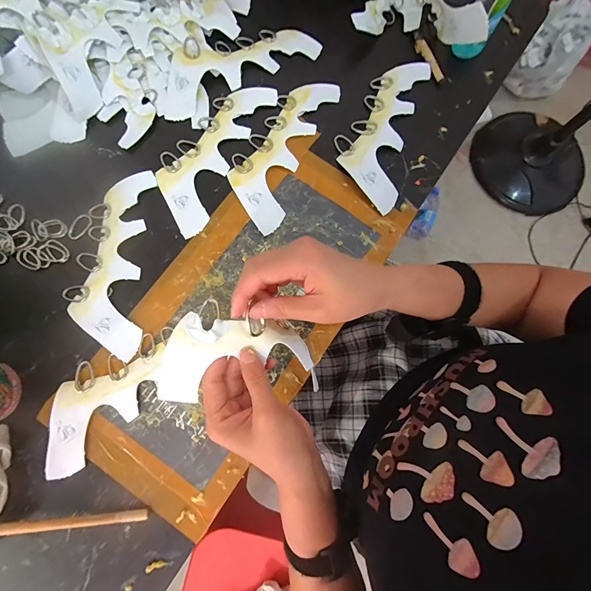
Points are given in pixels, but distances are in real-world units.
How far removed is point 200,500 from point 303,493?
136mm

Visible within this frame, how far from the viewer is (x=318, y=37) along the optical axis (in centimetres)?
43.1

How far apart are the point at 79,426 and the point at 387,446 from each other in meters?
0.321

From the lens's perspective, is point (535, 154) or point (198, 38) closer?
point (198, 38)

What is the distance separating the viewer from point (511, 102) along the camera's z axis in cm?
137.9

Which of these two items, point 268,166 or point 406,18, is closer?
point 268,166

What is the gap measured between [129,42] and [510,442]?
584 mm

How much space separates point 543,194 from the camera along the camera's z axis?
51.25 inches

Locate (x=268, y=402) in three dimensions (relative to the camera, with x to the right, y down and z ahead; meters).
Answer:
(-0.022, 0.087, 0.252)

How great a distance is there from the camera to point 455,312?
0.314 m

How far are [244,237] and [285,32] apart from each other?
302 millimetres

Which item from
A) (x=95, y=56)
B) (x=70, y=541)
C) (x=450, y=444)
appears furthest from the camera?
(x=95, y=56)

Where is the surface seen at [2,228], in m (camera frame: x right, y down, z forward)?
(-0.353, -0.080, 0.375)

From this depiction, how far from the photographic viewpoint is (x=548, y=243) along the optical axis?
1.157 m

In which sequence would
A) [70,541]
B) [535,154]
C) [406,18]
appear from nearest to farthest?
[70,541] < [406,18] < [535,154]

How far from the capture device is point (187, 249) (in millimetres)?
376

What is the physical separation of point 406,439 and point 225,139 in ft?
1.312

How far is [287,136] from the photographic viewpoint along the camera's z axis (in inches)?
16.10

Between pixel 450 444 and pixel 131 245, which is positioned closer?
pixel 450 444

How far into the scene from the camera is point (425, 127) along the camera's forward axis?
1.375 ft

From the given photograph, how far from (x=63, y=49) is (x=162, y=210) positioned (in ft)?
0.722

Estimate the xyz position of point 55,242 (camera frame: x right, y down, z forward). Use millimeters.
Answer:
(-289, -63, 376)

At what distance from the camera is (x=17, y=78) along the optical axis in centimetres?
38.1
